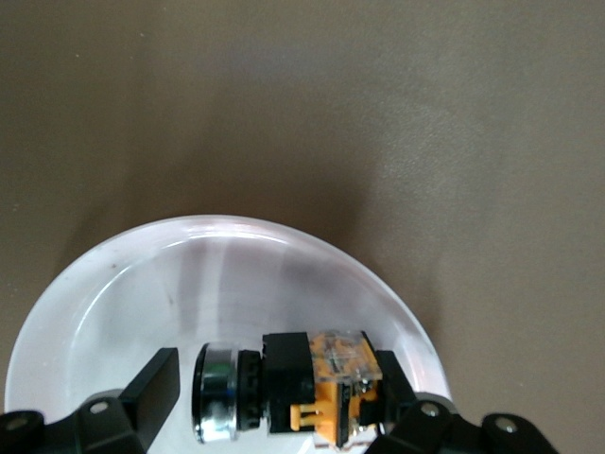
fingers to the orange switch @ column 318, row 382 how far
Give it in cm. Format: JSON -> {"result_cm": 4.2}
